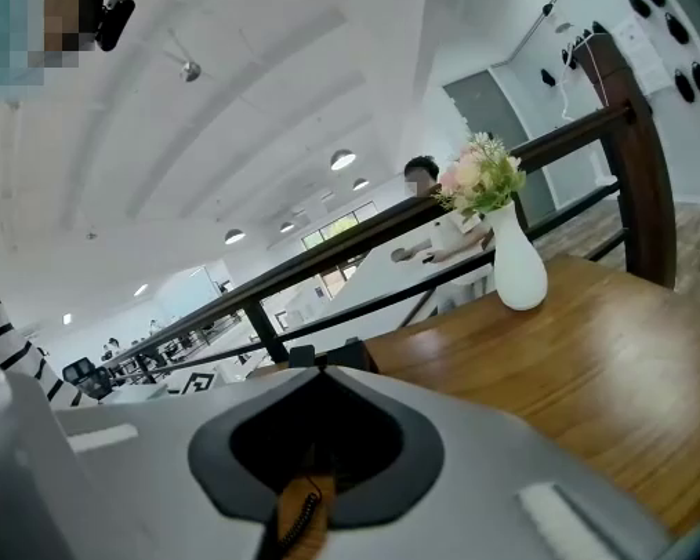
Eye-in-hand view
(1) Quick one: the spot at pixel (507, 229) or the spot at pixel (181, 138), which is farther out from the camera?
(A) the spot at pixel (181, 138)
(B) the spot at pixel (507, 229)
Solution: A
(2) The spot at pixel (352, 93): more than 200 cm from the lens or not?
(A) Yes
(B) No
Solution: A
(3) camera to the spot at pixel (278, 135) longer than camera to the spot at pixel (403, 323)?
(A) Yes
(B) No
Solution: A
